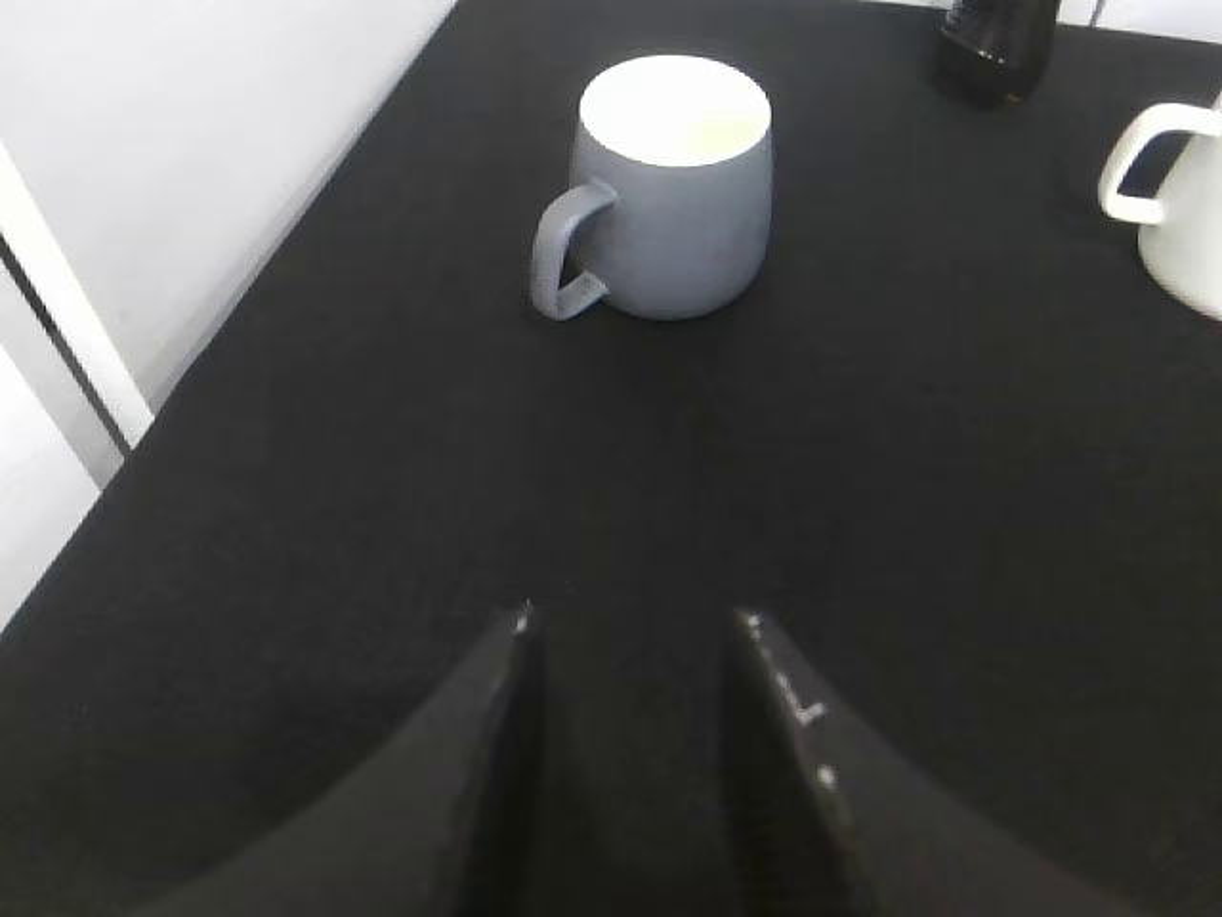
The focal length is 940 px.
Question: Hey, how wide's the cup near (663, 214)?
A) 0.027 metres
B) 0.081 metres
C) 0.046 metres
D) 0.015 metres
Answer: B

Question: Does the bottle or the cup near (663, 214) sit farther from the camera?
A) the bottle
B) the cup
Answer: A

